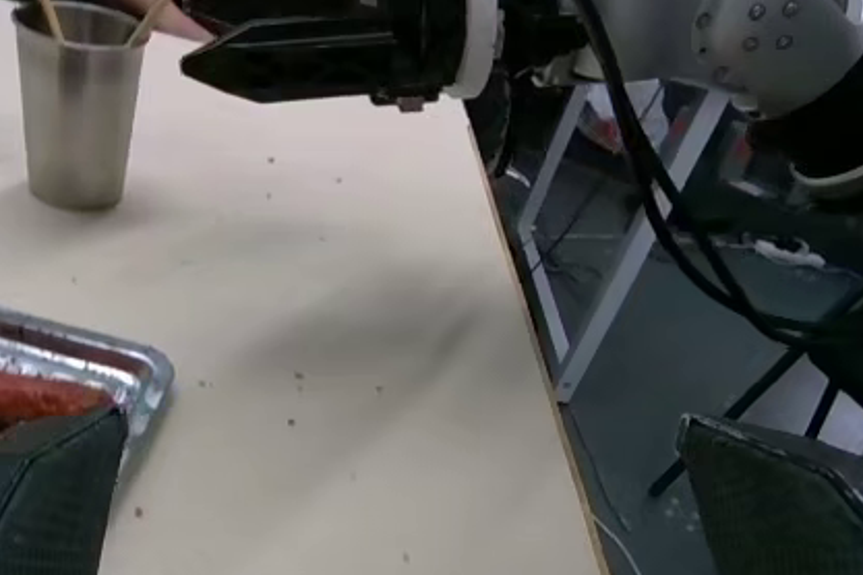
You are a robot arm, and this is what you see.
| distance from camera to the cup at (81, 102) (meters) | 0.392 |
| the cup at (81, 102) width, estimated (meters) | 0.054 |
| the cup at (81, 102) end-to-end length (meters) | 0.108 |
